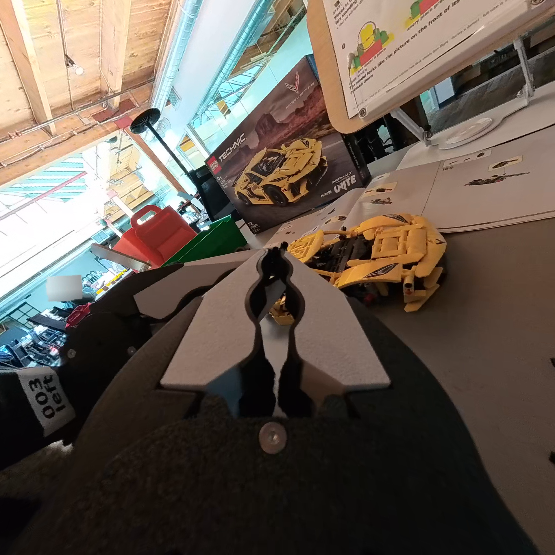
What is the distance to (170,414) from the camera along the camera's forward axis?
0.057m

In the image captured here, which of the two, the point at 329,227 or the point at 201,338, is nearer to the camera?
the point at 201,338

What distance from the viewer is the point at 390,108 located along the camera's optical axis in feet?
1.190

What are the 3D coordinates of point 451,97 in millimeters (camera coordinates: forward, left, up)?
(2841, -2125, 2199)

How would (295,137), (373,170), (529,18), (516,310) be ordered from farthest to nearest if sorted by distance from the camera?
(373,170), (295,137), (529,18), (516,310)

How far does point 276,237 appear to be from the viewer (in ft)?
1.991

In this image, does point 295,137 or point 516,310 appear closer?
point 516,310

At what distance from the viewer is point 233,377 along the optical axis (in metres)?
0.067

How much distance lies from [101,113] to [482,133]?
6.442 meters

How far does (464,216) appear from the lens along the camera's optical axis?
0.258 meters

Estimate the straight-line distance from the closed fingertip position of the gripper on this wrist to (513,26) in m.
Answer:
0.362

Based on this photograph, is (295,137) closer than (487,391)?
No

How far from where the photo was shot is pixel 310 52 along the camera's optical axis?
10.923 feet

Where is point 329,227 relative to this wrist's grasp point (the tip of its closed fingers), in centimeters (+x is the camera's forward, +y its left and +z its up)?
(25.6, -9.1, 7.3)

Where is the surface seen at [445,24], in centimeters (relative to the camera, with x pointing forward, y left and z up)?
(28.3, -20.4, 30.8)

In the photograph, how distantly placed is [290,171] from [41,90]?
4.797m

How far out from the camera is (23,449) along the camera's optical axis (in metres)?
0.107

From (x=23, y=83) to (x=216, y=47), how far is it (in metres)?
2.799

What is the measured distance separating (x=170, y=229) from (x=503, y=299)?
1.261 meters

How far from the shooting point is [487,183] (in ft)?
0.906

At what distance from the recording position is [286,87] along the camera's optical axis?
1.528 feet

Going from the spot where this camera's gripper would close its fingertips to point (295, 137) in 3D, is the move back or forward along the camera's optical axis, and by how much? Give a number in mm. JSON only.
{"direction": "forward", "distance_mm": 360}

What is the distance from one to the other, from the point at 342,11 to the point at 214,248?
54.9cm

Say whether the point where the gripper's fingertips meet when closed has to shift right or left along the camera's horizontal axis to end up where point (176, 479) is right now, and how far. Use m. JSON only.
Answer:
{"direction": "left", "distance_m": 0.018}

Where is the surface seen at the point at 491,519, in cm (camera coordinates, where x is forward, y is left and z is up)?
(4.2, -3.9, -4.4)

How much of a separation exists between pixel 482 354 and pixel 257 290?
16.0 centimetres

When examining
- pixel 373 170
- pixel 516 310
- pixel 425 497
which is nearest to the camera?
pixel 425 497
